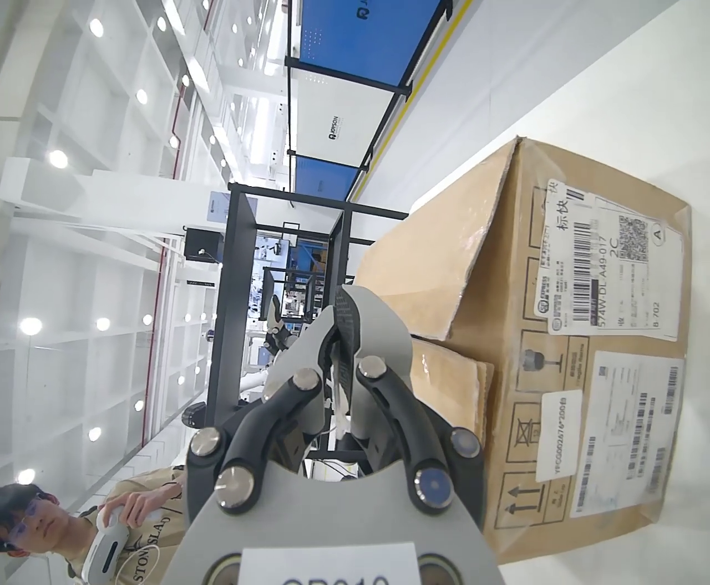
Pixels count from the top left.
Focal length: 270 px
| depth of the box @ x=554, y=333 (m) | 0.146 |
| estimated depth of pixel x=394, y=442 (m) | 0.077 |
| pixel x=543, y=491 vs pixel x=179, y=348 farther | pixel x=179, y=348 |
| depth order pixel x=471, y=83 vs pixel x=446, y=472 - farther | pixel x=471, y=83 |
